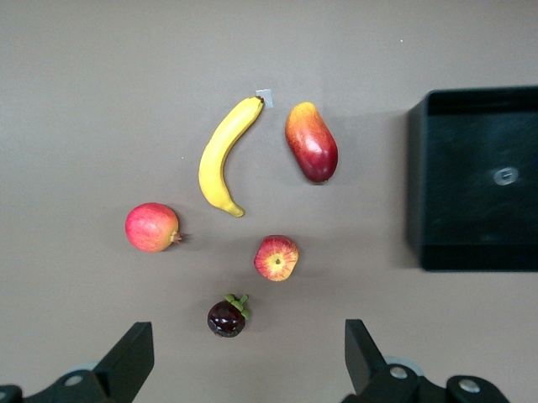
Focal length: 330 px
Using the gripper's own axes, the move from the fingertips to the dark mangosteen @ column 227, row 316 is 6 cm to the left, 14 cm down and 34 cm forward.
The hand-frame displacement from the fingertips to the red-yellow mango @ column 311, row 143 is 7 cm to the right, 12 cm up and 31 cm forward.
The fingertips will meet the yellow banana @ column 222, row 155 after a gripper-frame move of 6 cm to the left, 11 cm up and 34 cm forward.
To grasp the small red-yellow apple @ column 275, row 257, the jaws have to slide right.
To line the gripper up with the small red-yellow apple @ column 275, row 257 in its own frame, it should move 2 cm to the right and 4 cm down.
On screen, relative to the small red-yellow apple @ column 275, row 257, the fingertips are lower.
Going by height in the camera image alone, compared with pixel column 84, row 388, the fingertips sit higher.
